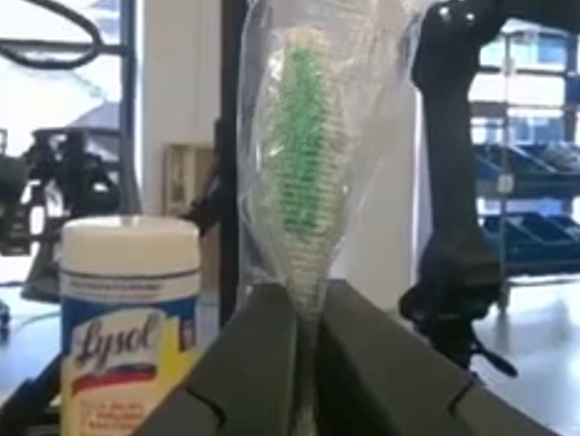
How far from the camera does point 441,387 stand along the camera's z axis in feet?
0.25

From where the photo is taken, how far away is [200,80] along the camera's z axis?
503.1cm

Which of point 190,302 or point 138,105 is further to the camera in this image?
point 138,105

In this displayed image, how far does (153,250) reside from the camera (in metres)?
0.58

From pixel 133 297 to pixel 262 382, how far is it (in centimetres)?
51.4

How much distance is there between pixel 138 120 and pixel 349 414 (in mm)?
5002

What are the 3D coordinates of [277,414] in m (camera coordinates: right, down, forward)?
(-0.001, 0.017, 0.070)

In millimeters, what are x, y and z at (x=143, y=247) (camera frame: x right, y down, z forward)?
(-108, 21, 583)

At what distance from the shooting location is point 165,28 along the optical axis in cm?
490.5

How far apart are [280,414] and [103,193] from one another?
194.1 cm

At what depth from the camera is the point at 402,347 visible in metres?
0.09

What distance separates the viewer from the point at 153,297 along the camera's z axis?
0.58 m

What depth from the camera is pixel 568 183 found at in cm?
529.5

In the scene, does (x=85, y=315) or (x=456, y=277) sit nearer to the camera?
(x=85, y=315)

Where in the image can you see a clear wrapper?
(302, 120)

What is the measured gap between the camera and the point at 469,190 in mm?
849

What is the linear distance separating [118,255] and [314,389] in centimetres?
50.0

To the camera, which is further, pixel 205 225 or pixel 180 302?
pixel 205 225
